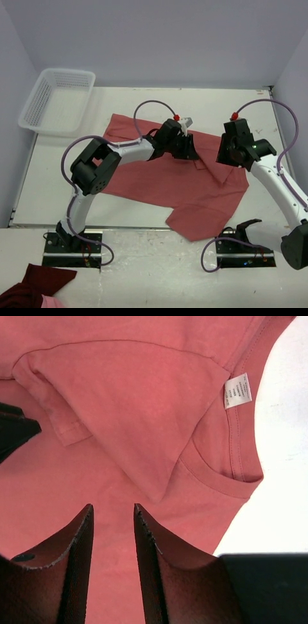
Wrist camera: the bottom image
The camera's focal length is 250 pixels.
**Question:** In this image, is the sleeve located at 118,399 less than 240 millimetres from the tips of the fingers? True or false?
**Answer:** true

